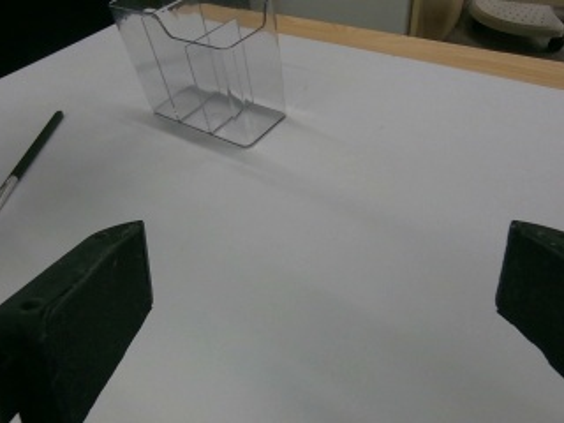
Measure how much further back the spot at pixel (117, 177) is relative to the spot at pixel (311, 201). 4.4 centimetres.
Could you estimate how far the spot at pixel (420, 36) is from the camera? 143.6 centimetres.
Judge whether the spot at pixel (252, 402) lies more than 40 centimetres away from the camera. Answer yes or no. No.
